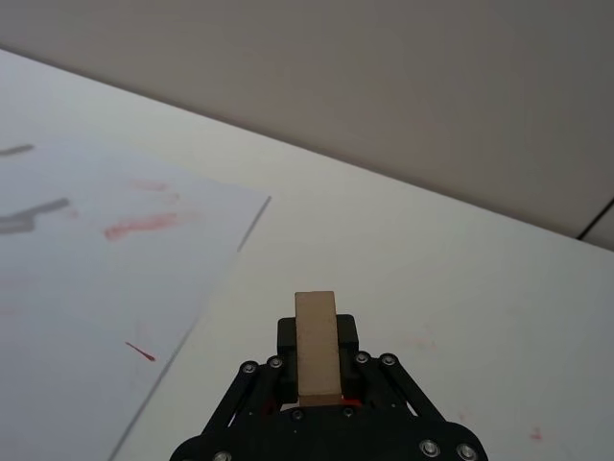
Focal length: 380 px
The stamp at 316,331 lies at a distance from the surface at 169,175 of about 9.5 inches.
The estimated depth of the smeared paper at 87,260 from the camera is 10.4 inches.
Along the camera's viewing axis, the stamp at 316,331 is 6.0 inches out.
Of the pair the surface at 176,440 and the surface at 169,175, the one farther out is the surface at 169,175.
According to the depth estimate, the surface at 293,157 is 15.3 inches from the camera.
